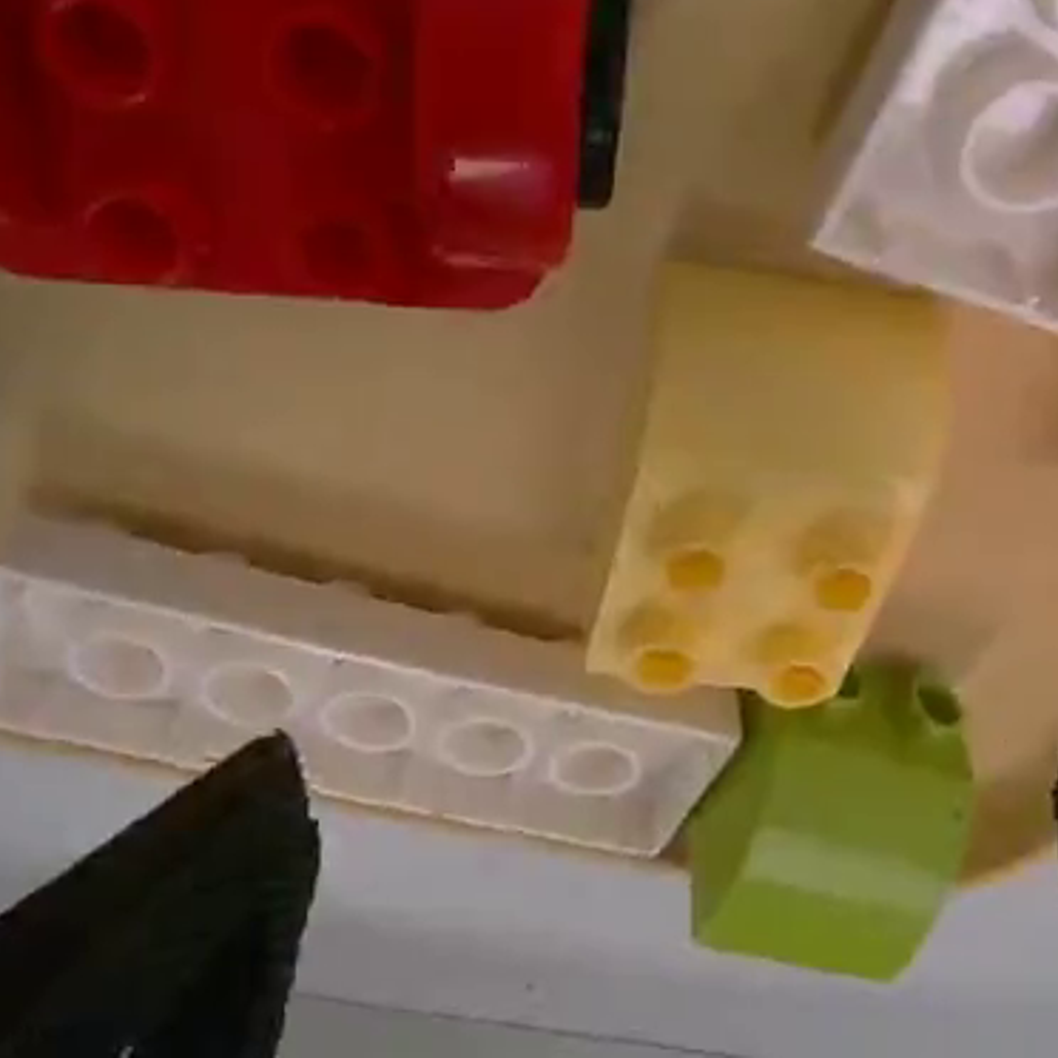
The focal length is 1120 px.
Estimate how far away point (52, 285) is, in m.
0.123
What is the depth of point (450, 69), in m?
0.077
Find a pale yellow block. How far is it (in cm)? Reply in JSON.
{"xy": [792, 422], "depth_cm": 11.5}
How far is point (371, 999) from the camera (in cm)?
23.1
